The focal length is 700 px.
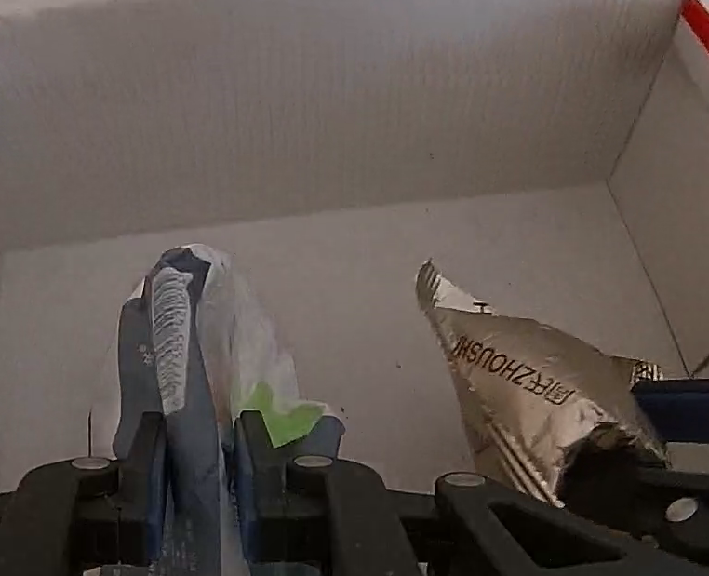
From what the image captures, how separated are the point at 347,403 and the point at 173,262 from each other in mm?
115

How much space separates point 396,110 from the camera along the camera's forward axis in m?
0.25

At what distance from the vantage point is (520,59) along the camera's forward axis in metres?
0.24

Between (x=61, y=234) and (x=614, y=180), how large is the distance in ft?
0.81

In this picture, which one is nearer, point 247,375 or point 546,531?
point 546,531

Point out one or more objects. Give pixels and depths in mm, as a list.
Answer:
- open white cardboard box (299, 100): 239 mm
- foil bag (523, 379): 177 mm

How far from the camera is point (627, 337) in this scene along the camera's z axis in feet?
0.90

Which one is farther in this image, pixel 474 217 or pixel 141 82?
pixel 474 217

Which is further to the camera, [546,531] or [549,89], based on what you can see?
[549,89]

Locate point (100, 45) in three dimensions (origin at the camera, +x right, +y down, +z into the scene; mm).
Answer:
(-78, -77, 201)

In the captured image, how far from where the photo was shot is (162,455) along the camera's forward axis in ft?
0.40

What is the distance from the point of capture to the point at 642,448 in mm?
162

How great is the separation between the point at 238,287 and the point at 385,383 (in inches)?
4.43

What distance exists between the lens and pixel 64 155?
0.23m

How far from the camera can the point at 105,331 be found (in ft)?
0.82

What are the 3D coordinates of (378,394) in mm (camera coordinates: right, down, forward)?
(9, 38, 251)

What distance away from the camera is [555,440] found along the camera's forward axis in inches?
6.47

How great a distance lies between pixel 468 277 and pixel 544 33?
0.10 meters
